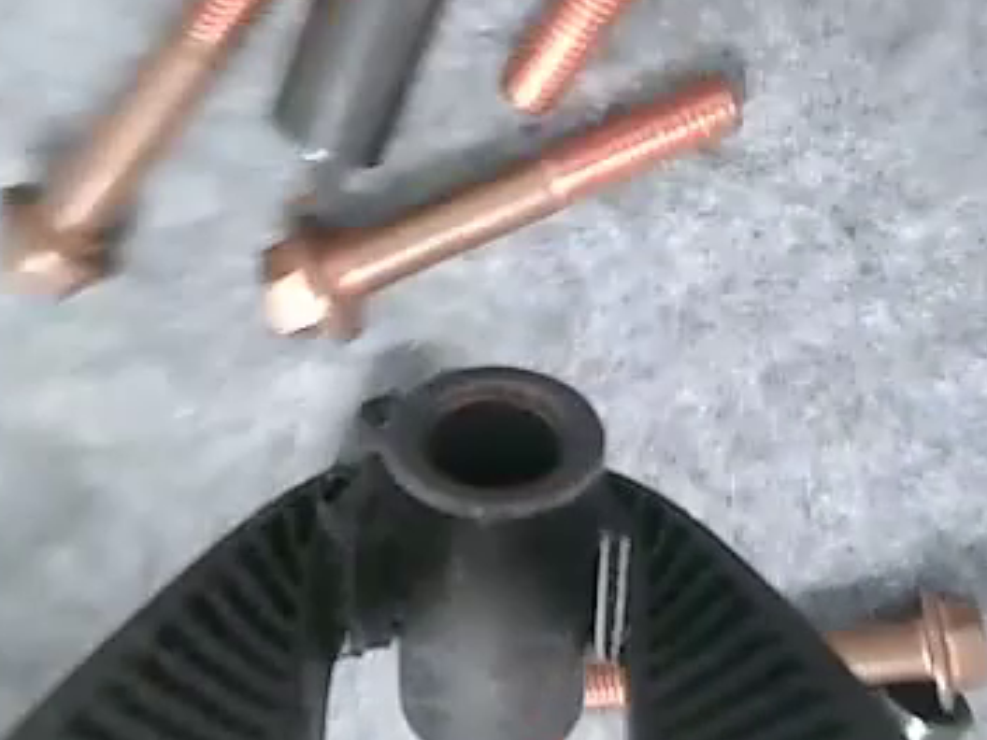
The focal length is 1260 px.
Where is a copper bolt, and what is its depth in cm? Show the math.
Pixel: (321, 273)
Opposite edges: (267, 313), (707, 78)
Apparent size = sqrt((707 - 267)**2 + (313 - 78)**2) = 499 px
Physical size ~ 7.4 cm
Depth = focal length * physical size / apparent size = 1260 * 7.4 / 499 = 18.7 cm
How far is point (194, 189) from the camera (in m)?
0.198
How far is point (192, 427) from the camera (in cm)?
21.4
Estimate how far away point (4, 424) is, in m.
0.216
